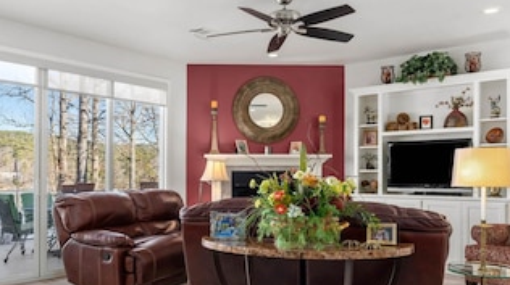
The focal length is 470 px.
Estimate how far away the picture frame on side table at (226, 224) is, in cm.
286.9
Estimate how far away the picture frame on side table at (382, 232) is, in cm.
265.0
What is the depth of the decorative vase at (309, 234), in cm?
246.3
